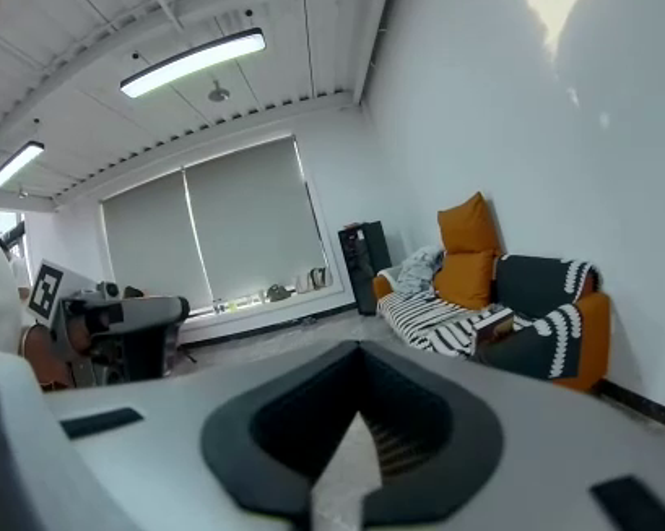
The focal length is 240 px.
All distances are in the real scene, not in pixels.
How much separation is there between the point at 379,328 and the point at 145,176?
3.79m

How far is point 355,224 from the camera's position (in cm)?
271.3

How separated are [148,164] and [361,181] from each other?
305.3cm

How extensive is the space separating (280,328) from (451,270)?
232.6cm

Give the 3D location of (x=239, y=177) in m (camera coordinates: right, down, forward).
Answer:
(-1.299, -1.169, 3.129)

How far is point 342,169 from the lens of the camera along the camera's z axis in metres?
2.95

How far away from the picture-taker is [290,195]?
3.15 meters

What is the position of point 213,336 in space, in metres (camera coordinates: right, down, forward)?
(-1.580, 0.984, 3.163)

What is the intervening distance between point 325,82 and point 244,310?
3093 millimetres

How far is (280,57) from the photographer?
6.127ft

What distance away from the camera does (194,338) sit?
10.361 ft

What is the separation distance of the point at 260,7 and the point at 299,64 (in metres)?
0.88

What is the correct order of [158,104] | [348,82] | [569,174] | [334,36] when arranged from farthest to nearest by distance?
[348,82] > [158,104] > [334,36] > [569,174]

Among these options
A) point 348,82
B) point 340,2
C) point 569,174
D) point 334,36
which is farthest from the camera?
point 348,82

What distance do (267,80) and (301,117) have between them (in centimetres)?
78.4

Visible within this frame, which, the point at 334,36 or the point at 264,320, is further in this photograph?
the point at 264,320

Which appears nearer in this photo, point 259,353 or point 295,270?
point 259,353

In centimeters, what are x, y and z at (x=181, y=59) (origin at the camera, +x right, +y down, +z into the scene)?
(-111.0, -136.4, 119.2)

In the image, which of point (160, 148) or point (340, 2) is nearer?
point (340, 2)

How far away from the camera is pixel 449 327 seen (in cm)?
117.3

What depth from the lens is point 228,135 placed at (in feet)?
9.42

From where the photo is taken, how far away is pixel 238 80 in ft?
6.74

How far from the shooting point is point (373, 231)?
2.64m
